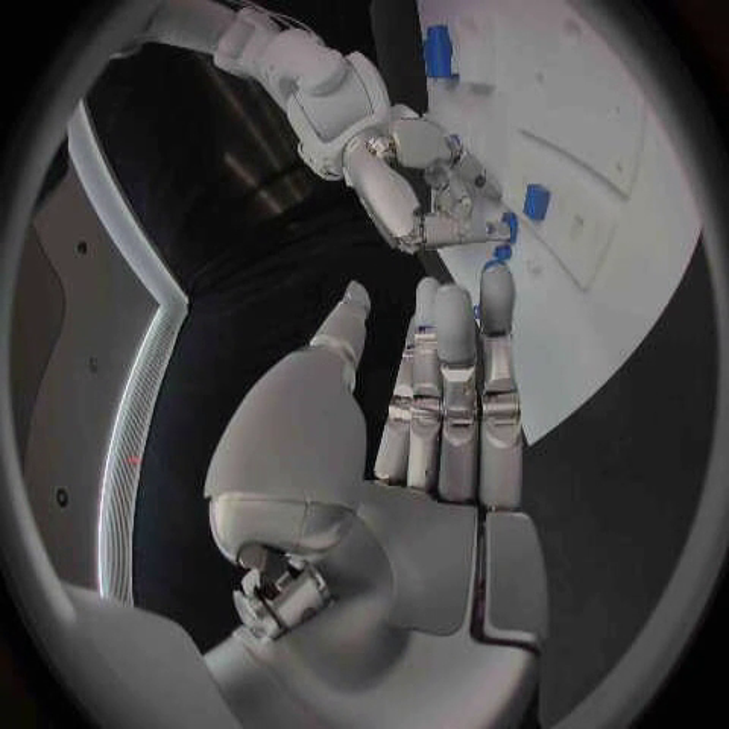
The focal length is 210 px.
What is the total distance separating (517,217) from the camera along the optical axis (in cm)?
15.2

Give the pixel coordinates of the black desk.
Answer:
(623, 457)

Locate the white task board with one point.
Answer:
(608, 228)
